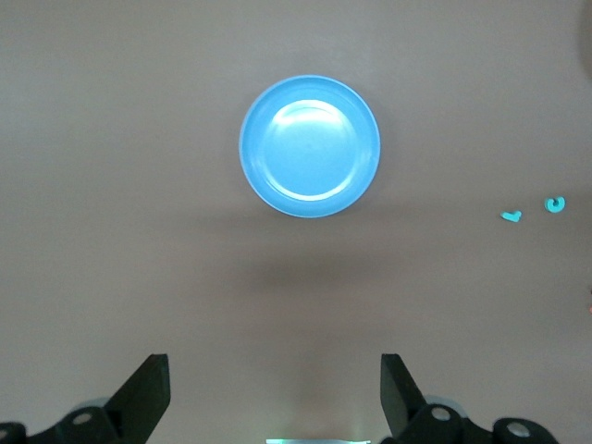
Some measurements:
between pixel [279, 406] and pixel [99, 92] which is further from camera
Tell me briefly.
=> Given pixel [279, 406] and pixel [99, 92], the farther one from the lens is pixel [279, 406].
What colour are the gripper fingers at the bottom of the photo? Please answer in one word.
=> Black
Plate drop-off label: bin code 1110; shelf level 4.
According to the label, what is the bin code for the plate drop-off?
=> The bin code for the plate drop-off is 1110.
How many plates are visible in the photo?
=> One plate
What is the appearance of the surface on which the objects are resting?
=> A plain, greyish, smooth surface
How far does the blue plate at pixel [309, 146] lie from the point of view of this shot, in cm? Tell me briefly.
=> In this image, the depth of the blue plate at pixel [309, 146] is roughly 52.1 cm.
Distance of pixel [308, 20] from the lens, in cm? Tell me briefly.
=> From the viewpoint of this photo, pixel [308, 20] is 48.5 cm away.
